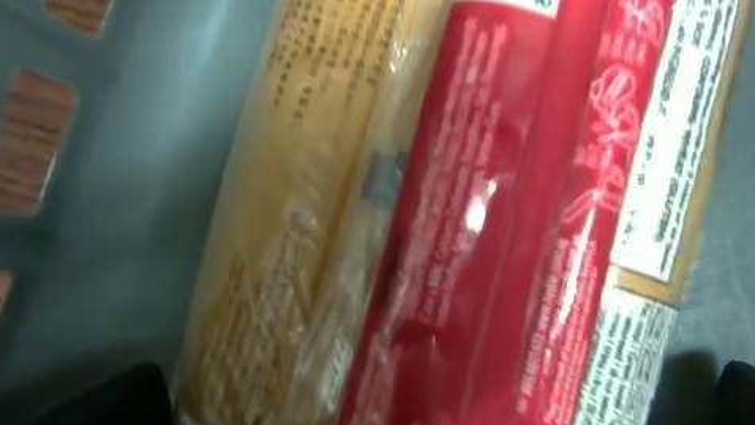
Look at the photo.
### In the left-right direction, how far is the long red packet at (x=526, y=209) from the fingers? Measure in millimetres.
13 millimetres to the right

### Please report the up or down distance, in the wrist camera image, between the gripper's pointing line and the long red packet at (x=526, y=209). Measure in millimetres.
43 millimetres up

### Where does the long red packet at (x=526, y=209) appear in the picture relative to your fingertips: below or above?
above

